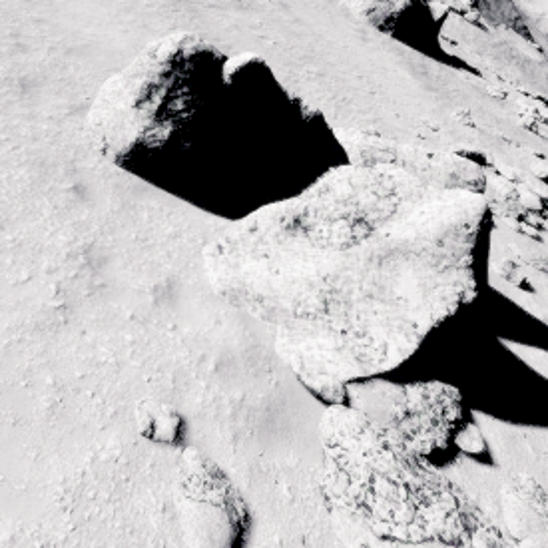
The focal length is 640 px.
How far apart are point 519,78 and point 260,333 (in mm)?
46040

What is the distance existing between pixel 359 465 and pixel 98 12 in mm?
11702

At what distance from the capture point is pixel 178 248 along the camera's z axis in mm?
9408

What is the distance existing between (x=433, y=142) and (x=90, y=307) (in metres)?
14.1

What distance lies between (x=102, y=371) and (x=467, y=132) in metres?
17.9

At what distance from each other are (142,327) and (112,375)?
0.89m

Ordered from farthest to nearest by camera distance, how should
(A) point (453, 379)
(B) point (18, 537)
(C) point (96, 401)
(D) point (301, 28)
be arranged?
1. (D) point (301, 28)
2. (A) point (453, 379)
3. (C) point (96, 401)
4. (B) point (18, 537)

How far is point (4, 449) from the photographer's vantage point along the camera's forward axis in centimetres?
597

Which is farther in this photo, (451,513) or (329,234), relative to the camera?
(329,234)

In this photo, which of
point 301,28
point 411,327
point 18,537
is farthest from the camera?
point 301,28

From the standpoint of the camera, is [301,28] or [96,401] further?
[301,28]

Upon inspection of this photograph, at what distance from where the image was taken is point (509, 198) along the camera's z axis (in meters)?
18.0

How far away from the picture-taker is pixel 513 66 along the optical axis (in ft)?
166

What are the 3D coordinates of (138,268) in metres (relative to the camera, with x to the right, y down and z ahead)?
(-1.87, -0.09, 8.67)

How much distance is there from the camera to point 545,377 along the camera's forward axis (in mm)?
11833

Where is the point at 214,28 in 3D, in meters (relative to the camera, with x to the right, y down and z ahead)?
(-1.68, -7.06, 17.60)

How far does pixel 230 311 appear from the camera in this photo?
9.01m

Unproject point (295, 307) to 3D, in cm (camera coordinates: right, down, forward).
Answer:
(24, 43, 941)

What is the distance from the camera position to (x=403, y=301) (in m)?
9.68

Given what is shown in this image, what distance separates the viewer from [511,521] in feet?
28.7

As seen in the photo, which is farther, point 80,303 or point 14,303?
point 80,303

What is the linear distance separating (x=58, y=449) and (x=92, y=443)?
0.37 meters

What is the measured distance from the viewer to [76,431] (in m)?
6.52
